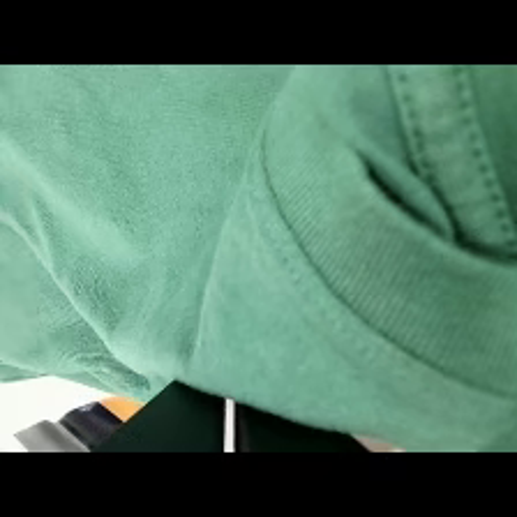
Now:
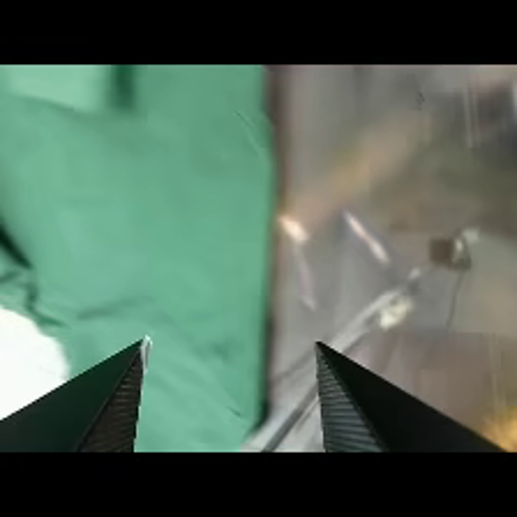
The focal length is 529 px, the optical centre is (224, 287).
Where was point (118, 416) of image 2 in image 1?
on the gripper
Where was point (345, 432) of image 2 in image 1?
on the gripper
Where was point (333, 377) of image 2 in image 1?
on the gripper
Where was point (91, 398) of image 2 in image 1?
on the gripper
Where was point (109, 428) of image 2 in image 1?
on the gripper
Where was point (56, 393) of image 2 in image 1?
on the gripper
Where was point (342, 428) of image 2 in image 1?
on the gripper
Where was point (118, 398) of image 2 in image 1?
on the gripper
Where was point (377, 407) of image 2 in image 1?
on the gripper
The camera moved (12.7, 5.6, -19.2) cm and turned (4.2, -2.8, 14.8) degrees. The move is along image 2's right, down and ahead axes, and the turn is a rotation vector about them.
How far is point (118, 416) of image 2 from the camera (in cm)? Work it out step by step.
In image 1: it moves with the camera, so can't triangulate
Depth ≈ 16.6 cm
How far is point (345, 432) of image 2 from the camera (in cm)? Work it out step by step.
In image 1: it moves with the camera, so can't triangulate
Depth ≈ 16.3 cm
